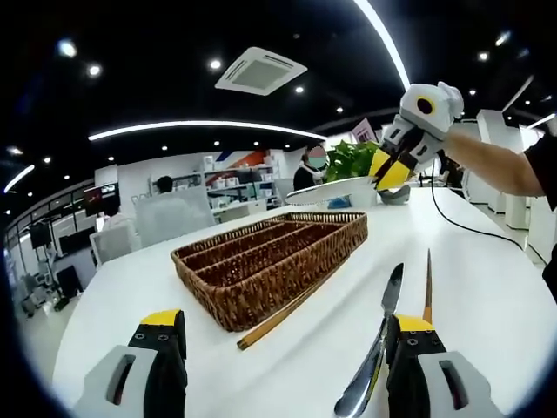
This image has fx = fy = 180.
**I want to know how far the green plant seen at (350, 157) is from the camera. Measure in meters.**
Roughly 0.708 meters.

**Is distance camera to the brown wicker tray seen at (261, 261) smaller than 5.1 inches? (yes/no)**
No.

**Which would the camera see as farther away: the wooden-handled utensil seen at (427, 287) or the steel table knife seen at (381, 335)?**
The wooden-handled utensil.

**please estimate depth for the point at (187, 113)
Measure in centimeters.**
Roughly 240.0 centimeters.

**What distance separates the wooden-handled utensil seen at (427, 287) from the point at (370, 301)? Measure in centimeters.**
Roughly 7.5 centimeters.

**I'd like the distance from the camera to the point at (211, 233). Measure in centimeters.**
Roughly 74.9 centimeters.

